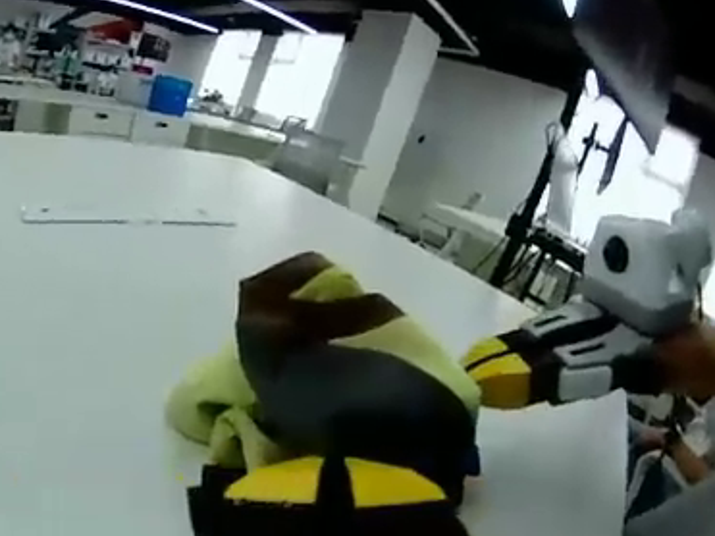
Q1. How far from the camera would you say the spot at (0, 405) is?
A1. 5.5 inches.

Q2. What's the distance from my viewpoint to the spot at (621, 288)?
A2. 8.7 inches.

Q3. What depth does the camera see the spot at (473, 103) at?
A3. 179.9 inches.

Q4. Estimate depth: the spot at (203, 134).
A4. 99.1 inches.

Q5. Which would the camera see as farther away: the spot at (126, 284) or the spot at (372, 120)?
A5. The spot at (372, 120).

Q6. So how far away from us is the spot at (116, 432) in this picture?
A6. 6.6 inches.

